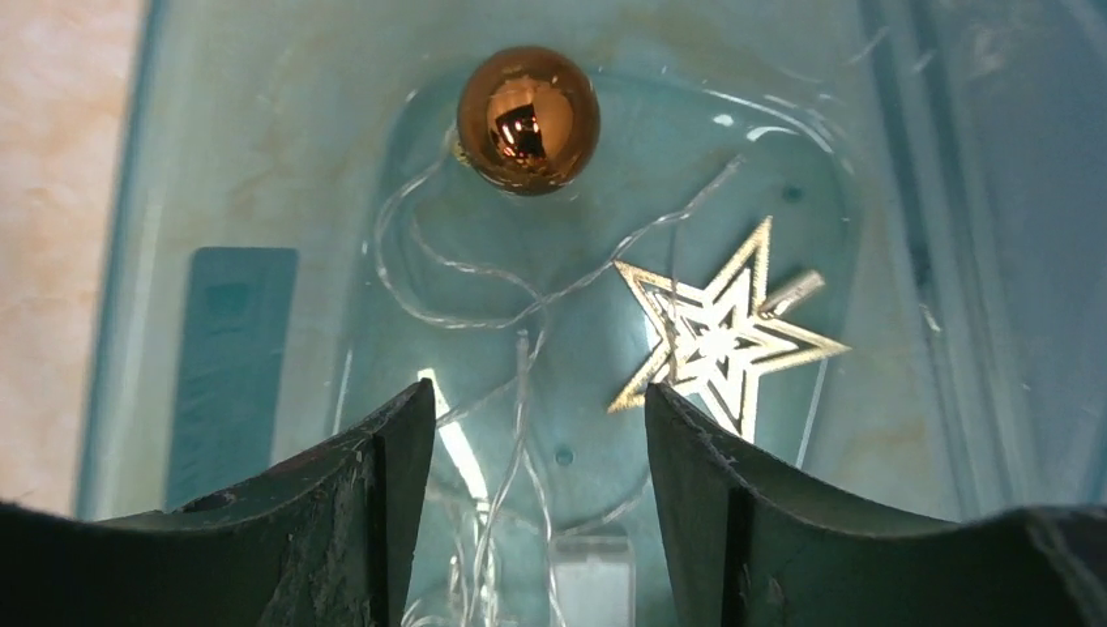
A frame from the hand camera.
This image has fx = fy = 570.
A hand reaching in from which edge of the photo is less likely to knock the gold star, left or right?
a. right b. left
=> b
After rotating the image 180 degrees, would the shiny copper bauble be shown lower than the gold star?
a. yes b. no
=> a
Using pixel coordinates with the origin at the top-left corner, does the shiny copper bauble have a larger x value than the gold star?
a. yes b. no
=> b
